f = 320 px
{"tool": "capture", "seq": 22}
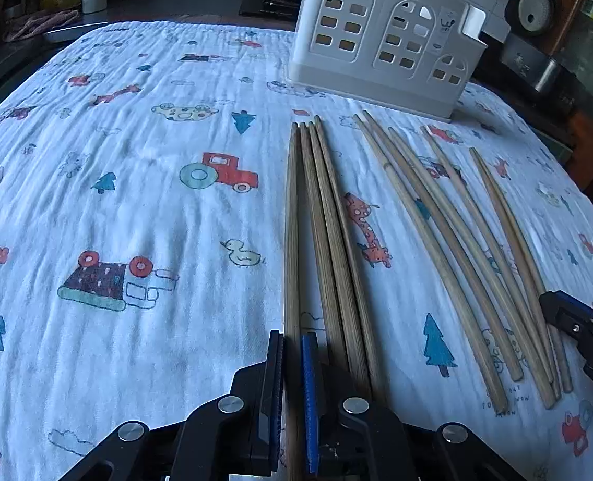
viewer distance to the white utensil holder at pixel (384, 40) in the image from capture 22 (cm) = 25.4
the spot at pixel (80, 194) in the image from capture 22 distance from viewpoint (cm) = 15.4
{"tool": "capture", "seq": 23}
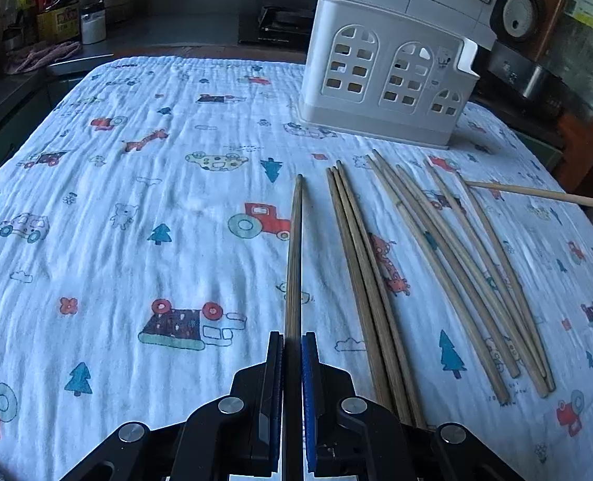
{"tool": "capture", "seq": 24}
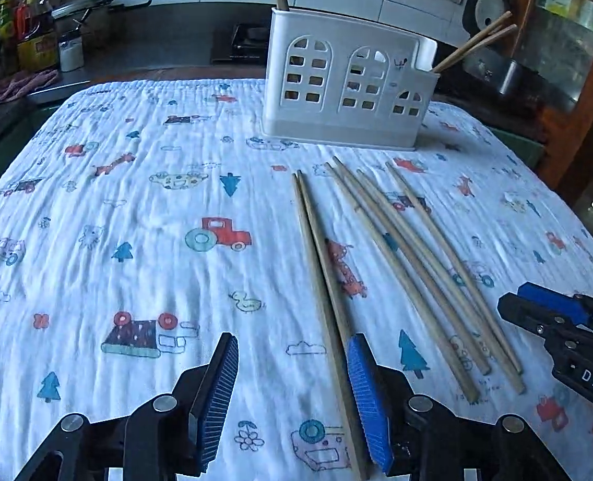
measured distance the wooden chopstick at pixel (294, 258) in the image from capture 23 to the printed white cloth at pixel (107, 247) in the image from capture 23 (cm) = 12.1
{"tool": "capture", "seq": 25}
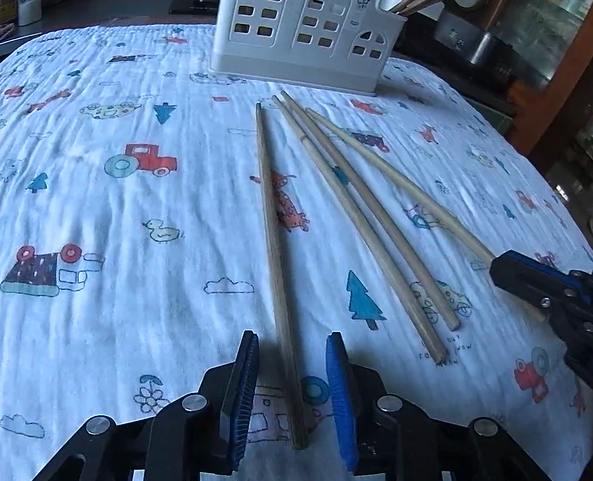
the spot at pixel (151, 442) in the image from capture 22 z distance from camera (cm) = 6.3
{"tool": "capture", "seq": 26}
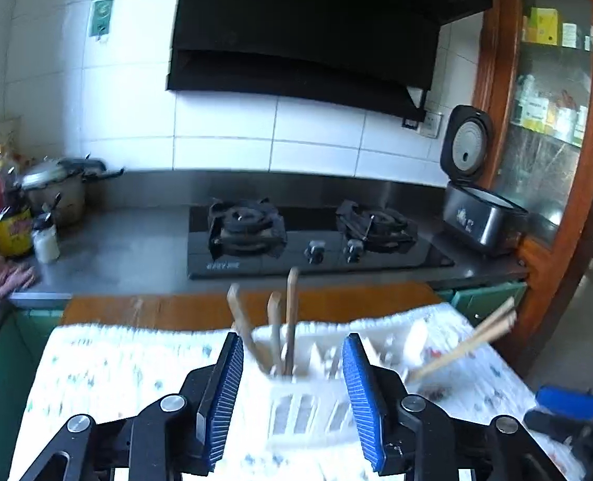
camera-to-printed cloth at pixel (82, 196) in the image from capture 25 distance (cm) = 15.0
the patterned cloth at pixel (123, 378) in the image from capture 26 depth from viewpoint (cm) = 37.7
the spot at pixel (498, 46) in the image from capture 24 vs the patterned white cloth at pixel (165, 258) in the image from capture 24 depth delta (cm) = 76.1
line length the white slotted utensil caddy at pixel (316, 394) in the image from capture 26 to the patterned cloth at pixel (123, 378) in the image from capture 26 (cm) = 28.9
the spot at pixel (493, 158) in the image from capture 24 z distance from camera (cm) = 44.8
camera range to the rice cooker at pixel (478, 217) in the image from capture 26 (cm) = 96.6
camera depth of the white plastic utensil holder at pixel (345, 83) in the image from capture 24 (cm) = 30.7
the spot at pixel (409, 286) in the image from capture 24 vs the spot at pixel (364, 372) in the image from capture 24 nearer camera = spot at pixel (364, 372) in the image from capture 24
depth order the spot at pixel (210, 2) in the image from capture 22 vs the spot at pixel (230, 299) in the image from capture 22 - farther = spot at pixel (210, 2) in the image from capture 22
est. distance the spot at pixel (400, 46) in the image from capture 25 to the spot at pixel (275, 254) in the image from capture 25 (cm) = 94.7
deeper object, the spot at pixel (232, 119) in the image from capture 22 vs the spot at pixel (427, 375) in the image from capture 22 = spot at pixel (232, 119) in the image from capture 22
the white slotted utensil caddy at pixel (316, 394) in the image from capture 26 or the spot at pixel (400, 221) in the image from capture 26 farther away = spot at pixel (400, 221) in the image from capture 26
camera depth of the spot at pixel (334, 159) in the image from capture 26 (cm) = 116.1
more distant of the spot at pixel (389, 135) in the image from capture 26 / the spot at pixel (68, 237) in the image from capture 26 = spot at pixel (389, 135) in the image from capture 26
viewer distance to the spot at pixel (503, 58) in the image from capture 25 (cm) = 80.9
